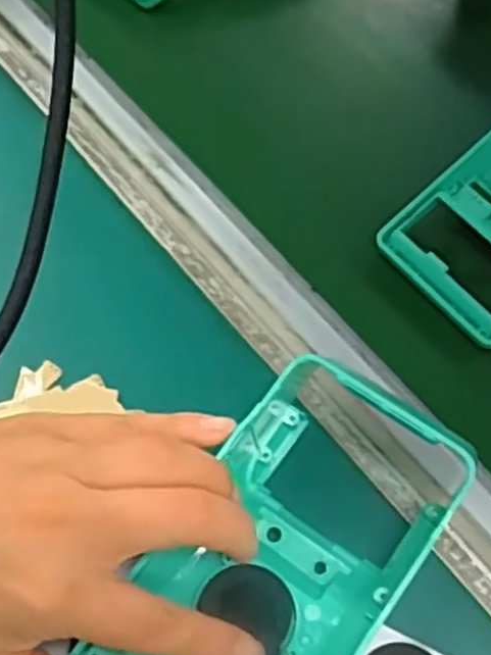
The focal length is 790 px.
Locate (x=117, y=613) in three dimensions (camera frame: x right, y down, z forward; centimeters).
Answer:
(-4.0, 9.0, 24.2)

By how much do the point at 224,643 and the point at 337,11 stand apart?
1.254ft

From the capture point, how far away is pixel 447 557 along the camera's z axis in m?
0.314

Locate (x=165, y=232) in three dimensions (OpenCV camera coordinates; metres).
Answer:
(-0.039, -0.047, 0.395)

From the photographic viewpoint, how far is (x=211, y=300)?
0.378m

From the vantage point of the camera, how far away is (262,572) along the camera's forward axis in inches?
11.24

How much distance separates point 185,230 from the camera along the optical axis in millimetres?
395

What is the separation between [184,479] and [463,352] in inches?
6.97

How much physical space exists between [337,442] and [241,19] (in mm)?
273

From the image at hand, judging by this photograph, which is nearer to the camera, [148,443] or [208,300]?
[148,443]

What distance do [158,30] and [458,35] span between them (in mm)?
183

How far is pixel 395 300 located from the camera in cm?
39.0

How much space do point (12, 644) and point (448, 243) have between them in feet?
0.874

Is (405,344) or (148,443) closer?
(148,443)

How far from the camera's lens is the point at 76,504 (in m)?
0.243

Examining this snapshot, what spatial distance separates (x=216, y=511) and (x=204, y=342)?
125mm

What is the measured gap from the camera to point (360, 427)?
13.50 inches

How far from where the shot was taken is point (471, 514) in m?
0.321

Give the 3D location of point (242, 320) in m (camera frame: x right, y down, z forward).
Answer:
(-0.001, -0.003, 0.371)

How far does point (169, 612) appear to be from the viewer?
25.5 centimetres
